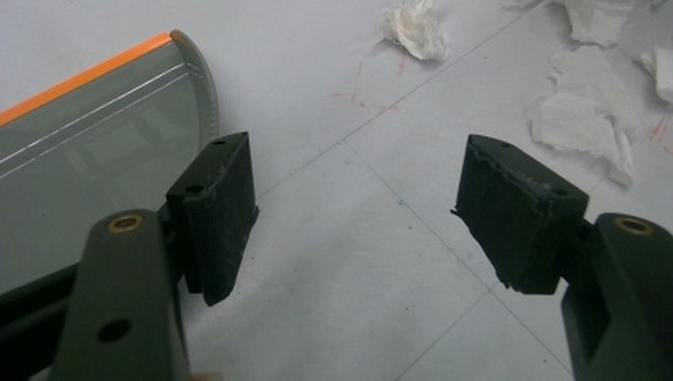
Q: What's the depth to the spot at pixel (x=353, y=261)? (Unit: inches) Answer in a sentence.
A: The spot at pixel (x=353, y=261) lies at roughly 5.7 inches from the camera.
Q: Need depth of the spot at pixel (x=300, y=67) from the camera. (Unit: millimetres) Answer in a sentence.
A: The depth of the spot at pixel (x=300, y=67) is 193 millimetres.
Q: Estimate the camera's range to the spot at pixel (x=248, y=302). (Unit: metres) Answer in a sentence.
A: From the viewpoint of this photo, the spot at pixel (x=248, y=302) is 0.140 metres away.
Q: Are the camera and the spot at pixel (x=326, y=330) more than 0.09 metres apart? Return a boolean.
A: True
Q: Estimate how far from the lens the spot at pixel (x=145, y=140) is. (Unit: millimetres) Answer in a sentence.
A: The estimated depth of the spot at pixel (x=145, y=140) from the camera is 175 millimetres.
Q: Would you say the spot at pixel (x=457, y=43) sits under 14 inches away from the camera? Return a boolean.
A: True
